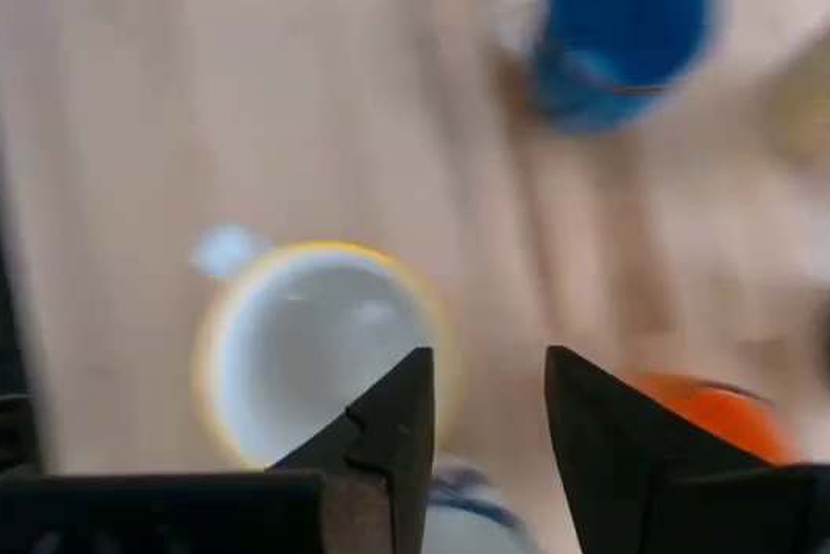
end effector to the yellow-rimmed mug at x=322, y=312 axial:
16.2 cm
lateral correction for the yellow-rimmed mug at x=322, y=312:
Left
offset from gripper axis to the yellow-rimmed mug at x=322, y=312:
8.1 cm to the left and 5.9 cm down
